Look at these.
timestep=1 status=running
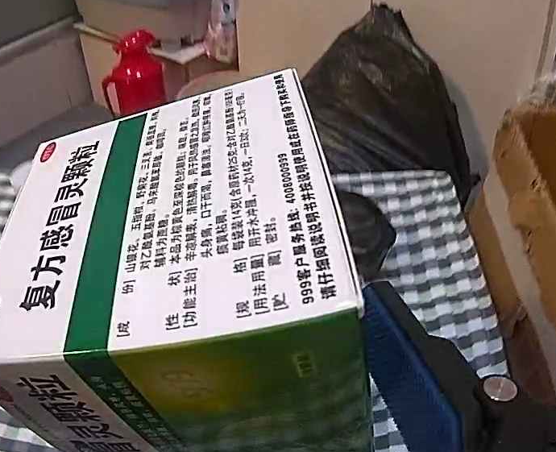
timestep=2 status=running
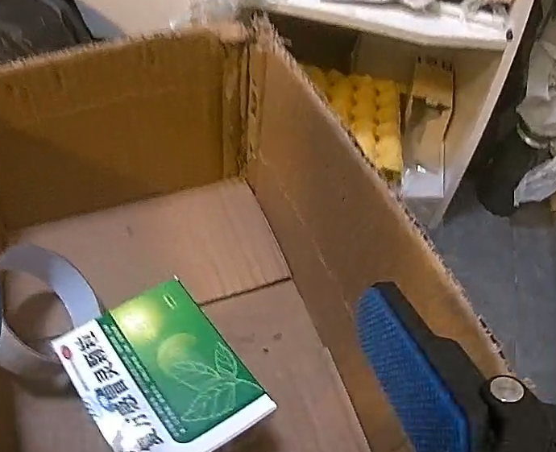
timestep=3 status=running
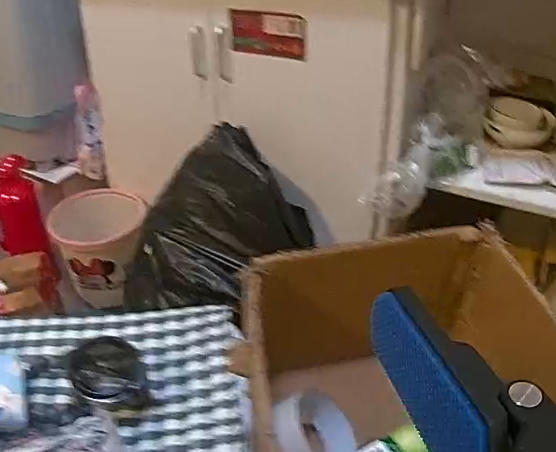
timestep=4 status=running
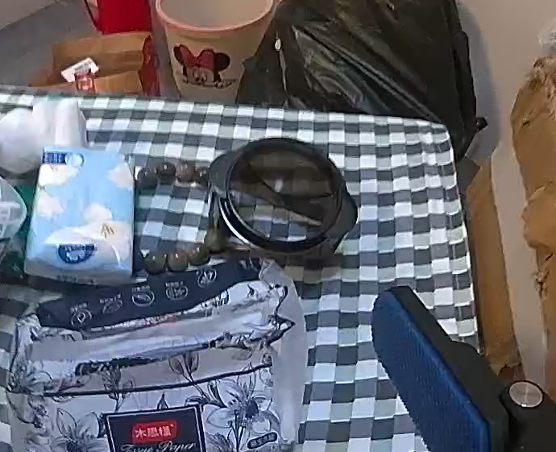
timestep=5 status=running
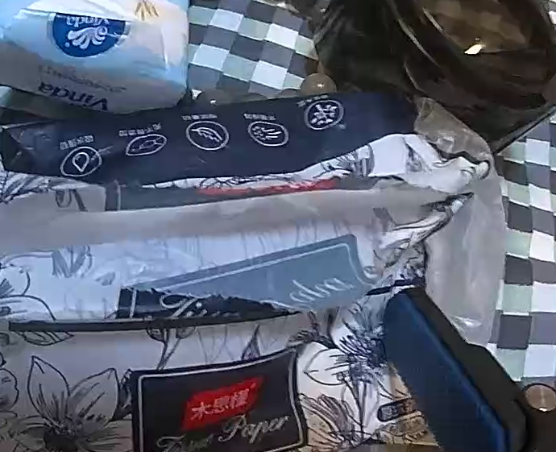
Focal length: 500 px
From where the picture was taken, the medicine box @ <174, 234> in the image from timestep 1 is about 9.4 centimeters away.
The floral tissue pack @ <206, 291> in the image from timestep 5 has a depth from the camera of 8.7 centimeters.
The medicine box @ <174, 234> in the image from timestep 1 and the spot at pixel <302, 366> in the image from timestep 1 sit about 3.5 centimeters from each other.
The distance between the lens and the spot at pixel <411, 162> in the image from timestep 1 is 82.6 centimeters.
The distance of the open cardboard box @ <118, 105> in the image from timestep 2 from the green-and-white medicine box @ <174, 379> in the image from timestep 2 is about 18.3 centimeters.
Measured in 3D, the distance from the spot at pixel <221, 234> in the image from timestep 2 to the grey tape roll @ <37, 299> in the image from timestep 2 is 14.5 centimeters.
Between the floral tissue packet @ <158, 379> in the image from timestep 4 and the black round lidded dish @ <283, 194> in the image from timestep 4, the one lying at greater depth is the black round lidded dish.
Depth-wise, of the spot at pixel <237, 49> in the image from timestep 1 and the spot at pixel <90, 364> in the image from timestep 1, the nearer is the spot at pixel <90, 364> in the image from timestep 1.
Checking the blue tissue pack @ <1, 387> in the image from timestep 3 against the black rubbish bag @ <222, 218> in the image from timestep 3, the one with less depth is the blue tissue pack.
